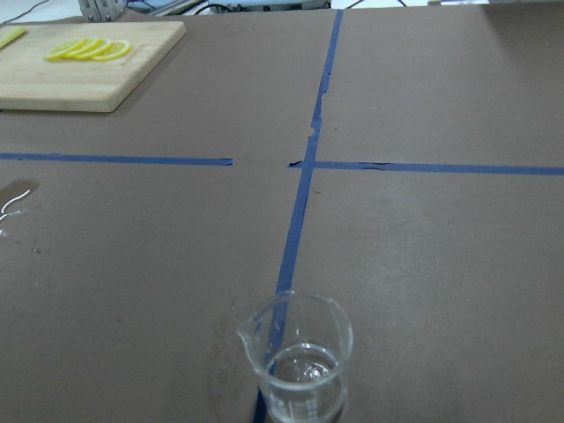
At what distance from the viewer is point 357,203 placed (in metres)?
0.330

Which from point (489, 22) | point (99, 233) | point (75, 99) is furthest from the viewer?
point (489, 22)

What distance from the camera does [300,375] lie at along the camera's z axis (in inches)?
9.17

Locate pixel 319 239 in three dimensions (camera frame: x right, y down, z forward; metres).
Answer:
(0.027, 0.022, 0.307)

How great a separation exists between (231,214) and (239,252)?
0.042 meters

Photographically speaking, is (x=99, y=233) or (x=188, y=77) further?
(x=188, y=77)

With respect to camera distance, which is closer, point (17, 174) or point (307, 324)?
point (307, 324)

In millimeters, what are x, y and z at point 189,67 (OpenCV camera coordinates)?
(-125, -190, 543)

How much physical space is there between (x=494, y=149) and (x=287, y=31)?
364 millimetres

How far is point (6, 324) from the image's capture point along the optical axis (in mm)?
276

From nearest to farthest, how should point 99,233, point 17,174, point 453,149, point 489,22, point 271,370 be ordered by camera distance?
point 271,370 < point 99,233 < point 453,149 < point 17,174 < point 489,22

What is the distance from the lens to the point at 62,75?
51.8 cm

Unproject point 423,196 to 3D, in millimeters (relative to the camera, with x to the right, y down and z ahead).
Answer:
(113, -11, 329)

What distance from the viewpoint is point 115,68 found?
51.8 centimetres

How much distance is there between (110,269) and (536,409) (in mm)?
282

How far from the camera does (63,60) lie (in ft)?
1.808

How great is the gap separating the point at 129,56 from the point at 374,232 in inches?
16.54

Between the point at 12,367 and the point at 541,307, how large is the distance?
1.085 ft

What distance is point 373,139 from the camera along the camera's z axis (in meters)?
0.390

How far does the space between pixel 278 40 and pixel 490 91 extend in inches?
11.58

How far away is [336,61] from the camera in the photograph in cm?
51.7

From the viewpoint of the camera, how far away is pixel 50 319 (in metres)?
0.276
